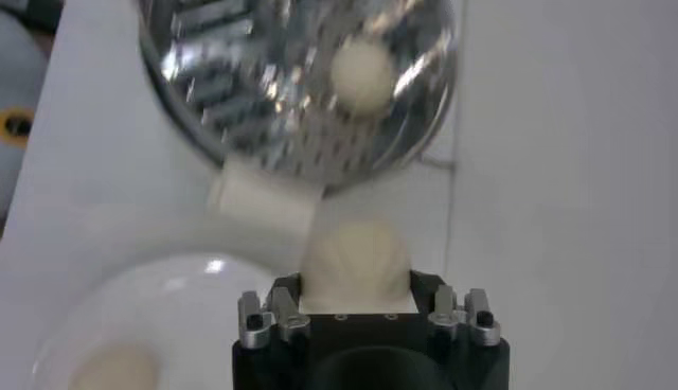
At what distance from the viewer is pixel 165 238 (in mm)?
431

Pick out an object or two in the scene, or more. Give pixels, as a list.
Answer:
- bun (355,264)

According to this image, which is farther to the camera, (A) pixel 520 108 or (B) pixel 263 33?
(A) pixel 520 108

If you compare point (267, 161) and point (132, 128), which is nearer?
point (267, 161)

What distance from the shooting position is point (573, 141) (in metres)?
0.459

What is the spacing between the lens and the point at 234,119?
0.330m

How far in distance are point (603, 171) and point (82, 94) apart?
0.632 metres

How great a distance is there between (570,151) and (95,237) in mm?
603

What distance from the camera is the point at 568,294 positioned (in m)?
0.431

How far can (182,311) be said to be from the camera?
1.387ft

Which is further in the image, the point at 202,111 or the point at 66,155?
the point at 66,155

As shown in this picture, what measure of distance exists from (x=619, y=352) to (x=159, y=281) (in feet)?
1.706

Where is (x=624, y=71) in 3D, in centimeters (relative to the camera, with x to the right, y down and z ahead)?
(34.3, -15.7, 41.9)

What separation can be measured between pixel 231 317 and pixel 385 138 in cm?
29.5

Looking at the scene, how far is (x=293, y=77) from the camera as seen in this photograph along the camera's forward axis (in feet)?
1.177

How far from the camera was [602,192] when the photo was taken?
1.374 feet

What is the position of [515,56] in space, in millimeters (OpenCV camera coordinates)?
(282, -235, 562)

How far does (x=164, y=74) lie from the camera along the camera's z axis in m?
0.297
